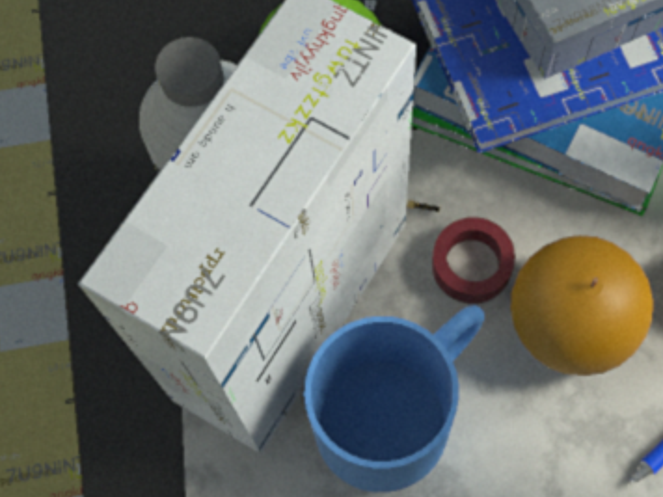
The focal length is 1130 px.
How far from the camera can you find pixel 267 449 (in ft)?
2.114

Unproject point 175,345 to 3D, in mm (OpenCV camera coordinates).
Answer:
(-60, 38, 450)

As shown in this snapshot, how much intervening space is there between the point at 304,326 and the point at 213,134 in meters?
0.138

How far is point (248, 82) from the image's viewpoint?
477 mm

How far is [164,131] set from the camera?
0.561 meters

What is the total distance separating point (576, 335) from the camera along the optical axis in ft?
1.945

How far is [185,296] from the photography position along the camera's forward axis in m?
0.446

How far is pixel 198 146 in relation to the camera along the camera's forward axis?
46.8 cm

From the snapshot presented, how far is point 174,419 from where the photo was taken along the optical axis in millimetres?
655

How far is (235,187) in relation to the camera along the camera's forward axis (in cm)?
46.1

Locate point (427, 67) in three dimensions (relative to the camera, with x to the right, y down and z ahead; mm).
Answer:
(57, -108, 674)

